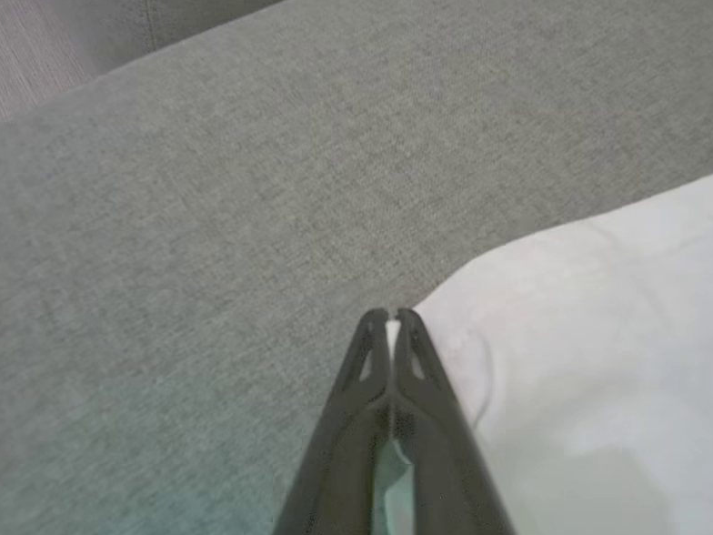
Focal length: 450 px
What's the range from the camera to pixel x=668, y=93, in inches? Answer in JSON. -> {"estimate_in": 5.7}
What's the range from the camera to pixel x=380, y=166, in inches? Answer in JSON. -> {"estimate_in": 4.9}
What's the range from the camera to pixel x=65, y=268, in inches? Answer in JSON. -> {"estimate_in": 4.3}
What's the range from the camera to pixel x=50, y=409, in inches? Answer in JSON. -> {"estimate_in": 3.8}
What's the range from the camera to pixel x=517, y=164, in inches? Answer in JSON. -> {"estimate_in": 5.0}
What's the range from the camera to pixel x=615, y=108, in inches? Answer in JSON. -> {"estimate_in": 5.5}
